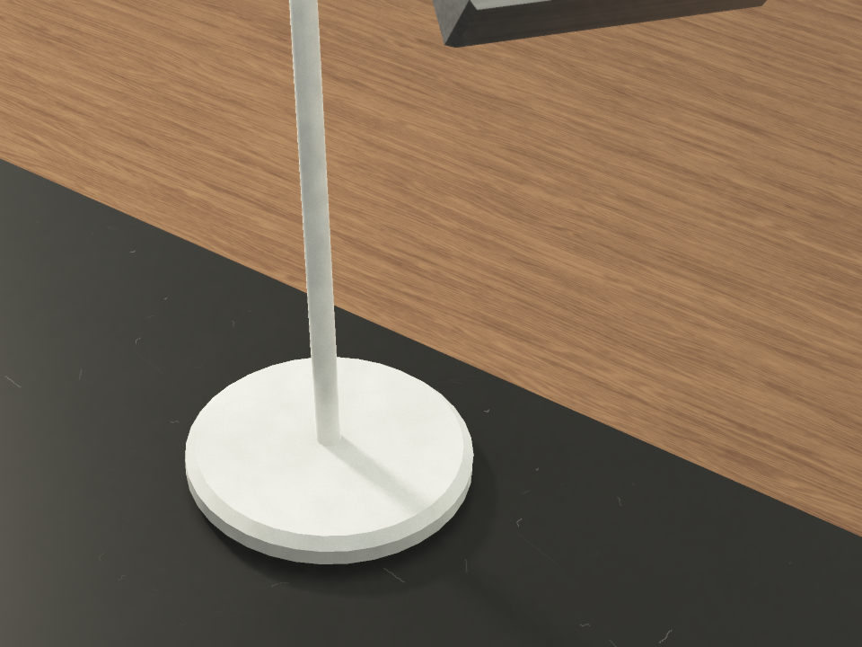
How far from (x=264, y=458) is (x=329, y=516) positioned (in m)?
0.049

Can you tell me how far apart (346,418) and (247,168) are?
1774mm

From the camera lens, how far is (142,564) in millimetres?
799

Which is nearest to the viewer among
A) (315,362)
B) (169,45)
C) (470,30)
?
(470,30)

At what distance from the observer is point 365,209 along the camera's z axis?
2522 mm

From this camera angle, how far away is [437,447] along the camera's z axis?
0.843m

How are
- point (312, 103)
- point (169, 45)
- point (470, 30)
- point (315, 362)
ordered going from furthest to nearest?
point (169, 45) > point (315, 362) > point (312, 103) > point (470, 30)

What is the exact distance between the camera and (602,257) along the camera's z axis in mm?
2454

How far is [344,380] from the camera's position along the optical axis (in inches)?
34.62

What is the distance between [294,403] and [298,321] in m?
0.090

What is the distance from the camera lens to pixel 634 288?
240.0cm

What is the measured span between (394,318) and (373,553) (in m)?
1.530

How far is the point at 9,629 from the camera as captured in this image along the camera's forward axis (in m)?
0.765

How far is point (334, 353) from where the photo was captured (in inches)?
32.32

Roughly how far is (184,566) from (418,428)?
13.3 cm

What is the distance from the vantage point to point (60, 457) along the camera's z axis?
0.852 m

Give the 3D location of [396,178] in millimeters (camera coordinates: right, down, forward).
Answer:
(-51, -213, 2590)

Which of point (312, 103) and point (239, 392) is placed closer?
point (312, 103)

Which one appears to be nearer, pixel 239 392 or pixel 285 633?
pixel 285 633

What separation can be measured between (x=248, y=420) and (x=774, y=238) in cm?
176.1

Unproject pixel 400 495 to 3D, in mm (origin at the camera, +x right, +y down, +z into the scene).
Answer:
(-14, 80, 815)

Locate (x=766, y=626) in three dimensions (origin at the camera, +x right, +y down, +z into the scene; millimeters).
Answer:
(149, 135, 785)

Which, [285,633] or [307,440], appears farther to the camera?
[307,440]
